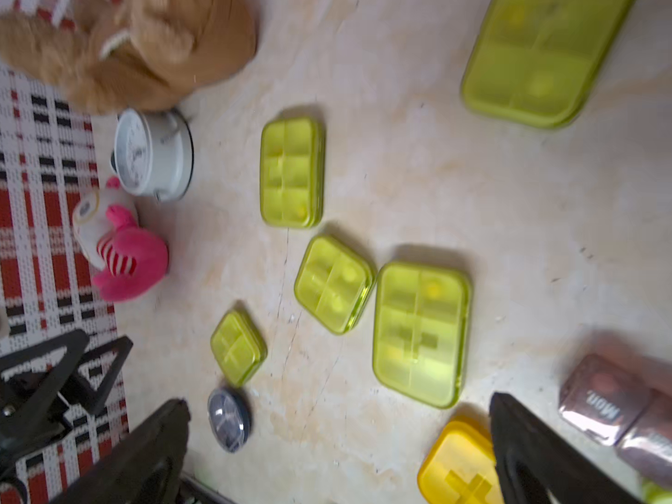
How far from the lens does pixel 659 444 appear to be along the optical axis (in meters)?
0.16

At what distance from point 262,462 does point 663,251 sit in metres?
0.42

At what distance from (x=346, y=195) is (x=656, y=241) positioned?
0.21m

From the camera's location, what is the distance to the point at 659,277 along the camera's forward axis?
0.17 meters

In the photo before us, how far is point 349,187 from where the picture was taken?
11.12 inches

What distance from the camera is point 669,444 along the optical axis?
15.7cm

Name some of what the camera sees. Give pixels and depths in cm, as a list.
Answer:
- orange-yellow box [459, 478]: 22.5 cm

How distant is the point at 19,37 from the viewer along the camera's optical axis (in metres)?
0.33

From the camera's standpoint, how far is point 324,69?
28.8 centimetres

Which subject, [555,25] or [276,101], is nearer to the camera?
[555,25]

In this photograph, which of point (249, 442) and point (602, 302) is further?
point (249, 442)

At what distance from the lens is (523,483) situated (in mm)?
85

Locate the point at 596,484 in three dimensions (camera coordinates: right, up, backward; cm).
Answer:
(5.4, -4.5, -6.5)

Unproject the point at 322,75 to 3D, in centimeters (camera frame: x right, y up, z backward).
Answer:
(-1.3, 15.5, -28.9)

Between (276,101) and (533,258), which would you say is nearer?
(533,258)

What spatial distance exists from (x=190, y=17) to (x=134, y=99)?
0.12 m

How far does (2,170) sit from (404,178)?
726 millimetres

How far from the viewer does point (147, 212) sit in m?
0.51
